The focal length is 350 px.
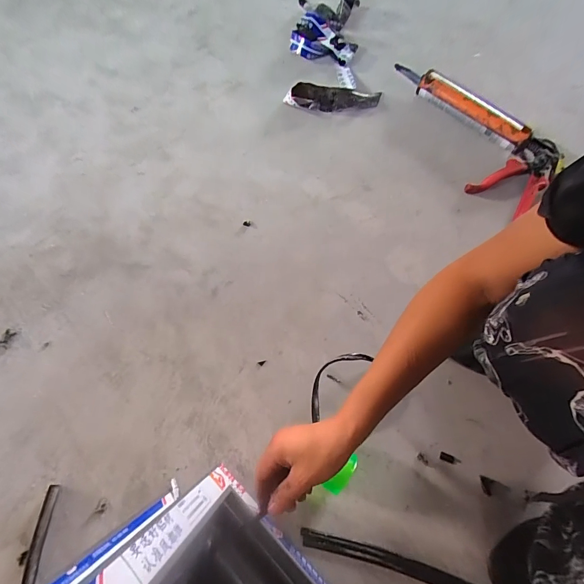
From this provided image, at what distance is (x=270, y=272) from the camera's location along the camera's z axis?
2.037ft

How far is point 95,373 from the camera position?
1.825 ft

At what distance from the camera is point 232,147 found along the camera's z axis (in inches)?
27.72

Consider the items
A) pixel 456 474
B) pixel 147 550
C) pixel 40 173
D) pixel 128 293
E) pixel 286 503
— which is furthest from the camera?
pixel 40 173

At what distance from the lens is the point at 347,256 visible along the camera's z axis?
0.627m

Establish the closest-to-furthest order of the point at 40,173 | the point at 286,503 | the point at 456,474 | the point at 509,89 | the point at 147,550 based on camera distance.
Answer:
1. the point at 147,550
2. the point at 286,503
3. the point at 456,474
4. the point at 40,173
5. the point at 509,89

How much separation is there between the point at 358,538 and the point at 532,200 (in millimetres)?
659

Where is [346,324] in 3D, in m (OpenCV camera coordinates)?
(0.094, 0.055, 0.596)

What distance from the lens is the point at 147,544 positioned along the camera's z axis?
0.905 ft

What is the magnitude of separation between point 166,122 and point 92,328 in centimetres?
44.9

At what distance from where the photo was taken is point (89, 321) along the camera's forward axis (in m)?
0.589

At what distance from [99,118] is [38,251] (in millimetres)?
307

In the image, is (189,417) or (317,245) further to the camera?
(317,245)

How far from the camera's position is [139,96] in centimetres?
74.6

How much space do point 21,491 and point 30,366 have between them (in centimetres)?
17.9

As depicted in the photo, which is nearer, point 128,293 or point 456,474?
point 456,474

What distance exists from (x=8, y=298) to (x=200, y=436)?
0.410m

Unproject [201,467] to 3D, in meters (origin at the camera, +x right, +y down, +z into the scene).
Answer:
(-0.135, 0.261, 0.515)

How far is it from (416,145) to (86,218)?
26.23 inches

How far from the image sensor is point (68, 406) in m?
0.537

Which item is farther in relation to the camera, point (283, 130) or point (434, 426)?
point (283, 130)

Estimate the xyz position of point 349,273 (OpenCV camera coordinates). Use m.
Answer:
(0.103, -0.033, 0.620)

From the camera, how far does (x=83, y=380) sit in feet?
1.808
